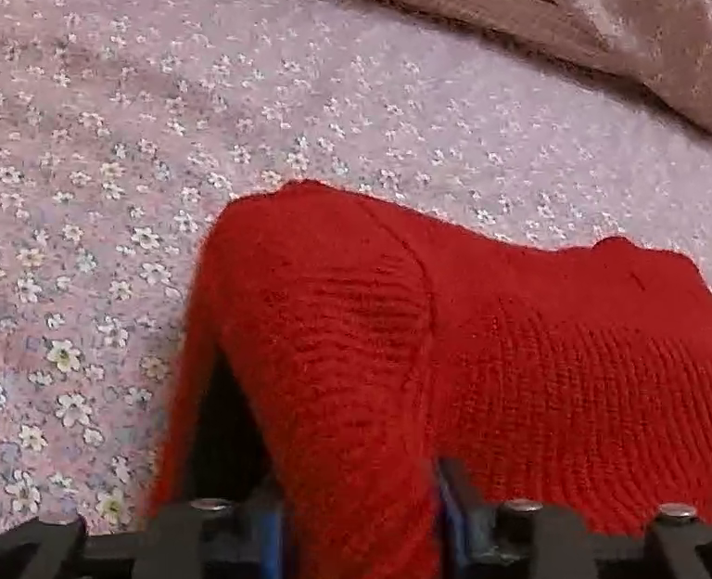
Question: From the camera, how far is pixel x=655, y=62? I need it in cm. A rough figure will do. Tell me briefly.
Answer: Looks like 58 cm.

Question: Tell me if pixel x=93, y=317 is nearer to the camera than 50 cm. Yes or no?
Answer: yes

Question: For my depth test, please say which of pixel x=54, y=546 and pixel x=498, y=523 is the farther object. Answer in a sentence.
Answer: Pixel x=498, y=523 lies farther out.

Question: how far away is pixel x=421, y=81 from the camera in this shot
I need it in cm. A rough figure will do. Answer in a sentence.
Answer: I'd estimate 47 cm.

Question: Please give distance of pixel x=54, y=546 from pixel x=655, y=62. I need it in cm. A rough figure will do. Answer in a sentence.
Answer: They're about 64 cm apart.

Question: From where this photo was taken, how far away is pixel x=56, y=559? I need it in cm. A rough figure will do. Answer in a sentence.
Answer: It's about 8 cm away.

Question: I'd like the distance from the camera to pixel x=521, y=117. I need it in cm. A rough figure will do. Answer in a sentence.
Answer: Pixel x=521, y=117 sits about 49 cm away.

